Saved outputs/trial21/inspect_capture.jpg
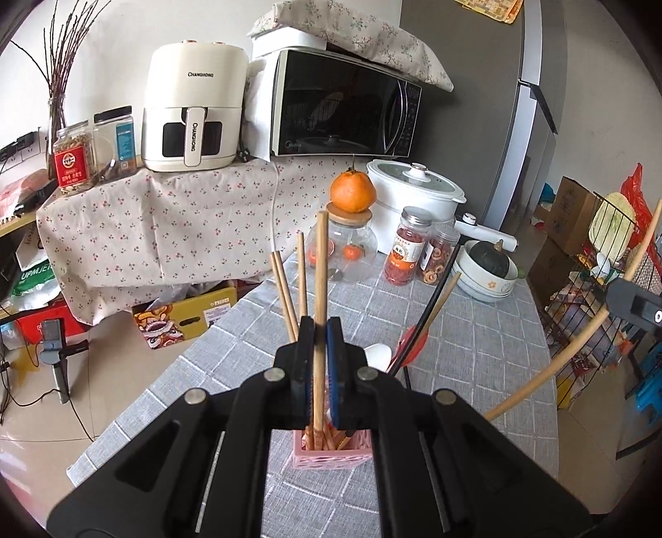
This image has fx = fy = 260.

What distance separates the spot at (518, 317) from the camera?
That's 43.2 centimeters.

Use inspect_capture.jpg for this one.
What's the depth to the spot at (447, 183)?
I'd estimate 53.4 centimeters.

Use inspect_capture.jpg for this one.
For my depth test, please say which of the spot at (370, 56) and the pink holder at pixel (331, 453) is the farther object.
I'd go with the spot at (370, 56).

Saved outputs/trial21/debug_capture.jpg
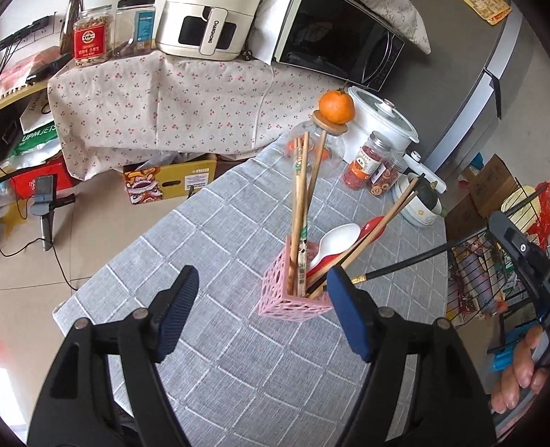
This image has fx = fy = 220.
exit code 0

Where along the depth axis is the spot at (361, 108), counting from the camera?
Maybe 44.9 centimeters.

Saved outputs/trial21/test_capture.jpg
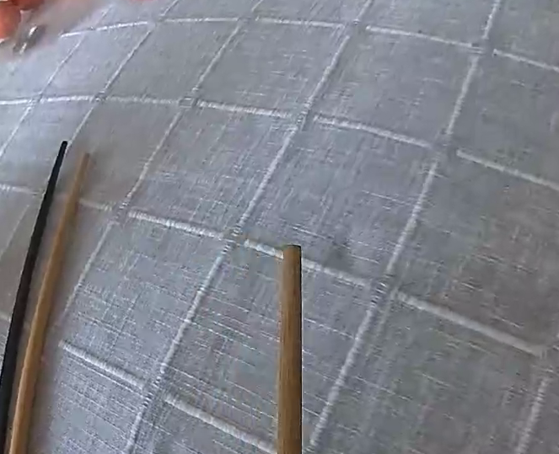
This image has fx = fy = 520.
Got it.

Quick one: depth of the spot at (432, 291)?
It's 18.9 centimeters away.

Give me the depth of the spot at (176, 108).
28.3 centimeters or so.

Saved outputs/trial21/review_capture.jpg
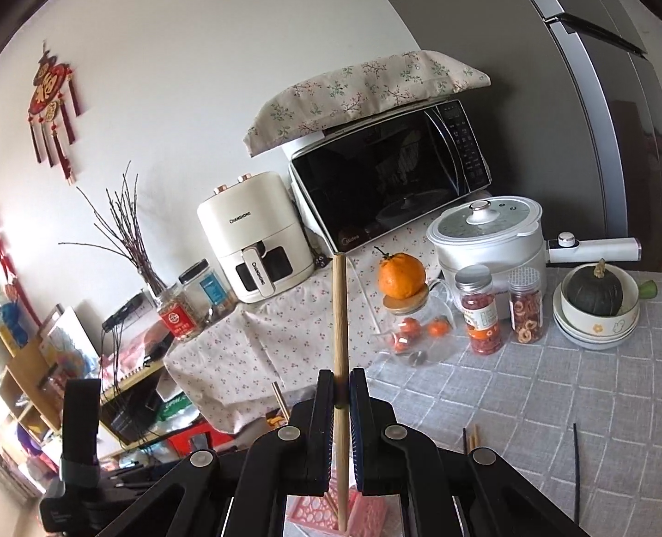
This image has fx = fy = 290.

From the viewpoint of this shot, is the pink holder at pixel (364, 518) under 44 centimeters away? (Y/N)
Y

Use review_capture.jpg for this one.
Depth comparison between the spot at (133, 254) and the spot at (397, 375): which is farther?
The more distant is the spot at (133, 254).

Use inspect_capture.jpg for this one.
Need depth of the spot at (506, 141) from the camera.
Depth: 56.8 centimeters.

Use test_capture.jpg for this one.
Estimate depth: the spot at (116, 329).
I'd say 22.3 centimeters.

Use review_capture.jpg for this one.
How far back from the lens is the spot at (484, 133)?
About 72.4 centimeters.

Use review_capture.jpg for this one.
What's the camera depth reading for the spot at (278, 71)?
It's roughly 79.5 centimeters from the lens.

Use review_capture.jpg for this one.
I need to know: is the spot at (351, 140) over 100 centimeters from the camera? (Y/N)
N

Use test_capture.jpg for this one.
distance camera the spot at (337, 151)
23.5 centimeters.

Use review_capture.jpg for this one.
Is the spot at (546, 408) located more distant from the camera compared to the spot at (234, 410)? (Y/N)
N

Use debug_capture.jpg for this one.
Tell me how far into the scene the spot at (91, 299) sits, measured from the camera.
Depth: 20.3 centimeters.

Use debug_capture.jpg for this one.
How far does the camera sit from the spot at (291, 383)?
Close to 23.9 centimeters.

